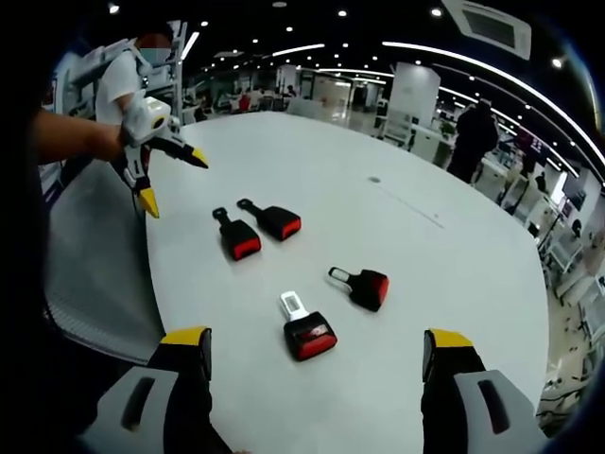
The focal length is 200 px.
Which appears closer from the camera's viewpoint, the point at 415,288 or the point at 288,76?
the point at 415,288

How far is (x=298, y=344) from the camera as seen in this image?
194mm

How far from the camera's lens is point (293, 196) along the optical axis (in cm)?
46.0

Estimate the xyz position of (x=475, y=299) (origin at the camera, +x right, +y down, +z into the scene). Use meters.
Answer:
(0.321, 0.124, 0.272)

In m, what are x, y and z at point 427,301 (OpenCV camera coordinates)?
(0.192, 0.107, 0.272)

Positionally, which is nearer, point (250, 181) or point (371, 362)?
point (371, 362)

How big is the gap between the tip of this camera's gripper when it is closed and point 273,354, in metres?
0.120

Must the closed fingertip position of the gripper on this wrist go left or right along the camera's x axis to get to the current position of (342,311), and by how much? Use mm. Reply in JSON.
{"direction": "right", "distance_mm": 41}

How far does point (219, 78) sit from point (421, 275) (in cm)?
670.4

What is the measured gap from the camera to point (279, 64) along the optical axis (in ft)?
14.700

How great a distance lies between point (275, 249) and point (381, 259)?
183mm

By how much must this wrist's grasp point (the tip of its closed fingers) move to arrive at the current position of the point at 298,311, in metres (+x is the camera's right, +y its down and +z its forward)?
(-0.018, 0.035, 0.115)

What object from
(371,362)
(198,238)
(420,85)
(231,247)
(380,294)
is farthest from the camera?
(420,85)

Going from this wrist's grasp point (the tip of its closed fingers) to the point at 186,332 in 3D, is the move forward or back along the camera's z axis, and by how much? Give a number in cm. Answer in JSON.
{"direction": "back", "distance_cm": 4.1}

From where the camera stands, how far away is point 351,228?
390mm

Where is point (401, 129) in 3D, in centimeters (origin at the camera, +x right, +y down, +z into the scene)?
(130.1, -149.5, 233.8)

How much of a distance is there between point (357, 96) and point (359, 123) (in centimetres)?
118.4

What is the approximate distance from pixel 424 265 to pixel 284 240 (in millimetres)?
266

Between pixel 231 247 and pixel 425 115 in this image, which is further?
pixel 425 115

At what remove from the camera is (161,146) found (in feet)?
0.804

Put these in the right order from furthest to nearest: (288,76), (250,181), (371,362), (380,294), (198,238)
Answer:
1. (288,76)
2. (250,181)
3. (198,238)
4. (380,294)
5. (371,362)

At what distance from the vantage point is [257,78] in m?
4.668

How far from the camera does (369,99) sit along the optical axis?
4459mm

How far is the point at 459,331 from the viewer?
0.226 meters

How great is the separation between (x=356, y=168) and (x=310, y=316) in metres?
0.542

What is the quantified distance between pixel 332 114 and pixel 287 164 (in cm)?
528.7

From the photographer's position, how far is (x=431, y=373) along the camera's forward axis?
6.0 cm
